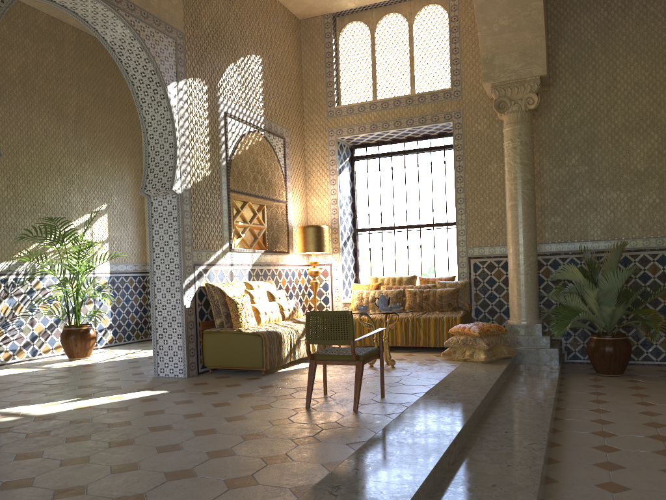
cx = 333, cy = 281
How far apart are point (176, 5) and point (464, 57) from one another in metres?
6.29

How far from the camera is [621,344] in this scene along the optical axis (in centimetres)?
1023

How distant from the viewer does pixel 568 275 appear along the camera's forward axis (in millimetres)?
10986

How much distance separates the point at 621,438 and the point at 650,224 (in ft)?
20.6

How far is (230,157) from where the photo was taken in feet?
36.7

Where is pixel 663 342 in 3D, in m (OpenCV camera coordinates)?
(6.50, 1.19, 11.33)

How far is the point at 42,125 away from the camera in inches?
521

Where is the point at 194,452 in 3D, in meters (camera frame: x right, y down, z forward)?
(-1.32, 1.62, 5.50)

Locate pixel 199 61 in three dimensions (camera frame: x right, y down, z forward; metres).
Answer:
(-2.39, -3.97, 10.36)

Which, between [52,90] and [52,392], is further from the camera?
[52,90]

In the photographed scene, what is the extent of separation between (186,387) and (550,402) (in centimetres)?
531

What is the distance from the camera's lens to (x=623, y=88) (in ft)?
37.7

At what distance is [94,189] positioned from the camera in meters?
14.6

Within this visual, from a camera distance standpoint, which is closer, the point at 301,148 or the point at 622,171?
the point at 622,171

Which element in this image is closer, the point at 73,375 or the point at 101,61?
the point at 73,375

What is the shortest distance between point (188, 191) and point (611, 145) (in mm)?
8350

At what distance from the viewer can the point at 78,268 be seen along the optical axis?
12.4 metres

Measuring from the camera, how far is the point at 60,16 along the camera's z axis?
44.6 feet

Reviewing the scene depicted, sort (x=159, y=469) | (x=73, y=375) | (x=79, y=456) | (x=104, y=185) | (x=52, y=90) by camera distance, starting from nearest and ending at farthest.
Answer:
1. (x=159, y=469)
2. (x=79, y=456)
3. (x=73, y=375)
4. (x=52, y=90)
5. (x=104, y=185)

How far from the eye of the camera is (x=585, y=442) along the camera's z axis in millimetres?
6583

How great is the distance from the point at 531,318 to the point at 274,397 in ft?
19.6

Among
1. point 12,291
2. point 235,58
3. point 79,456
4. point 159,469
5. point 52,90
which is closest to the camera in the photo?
point 159,469

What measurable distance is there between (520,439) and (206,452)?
329 cm
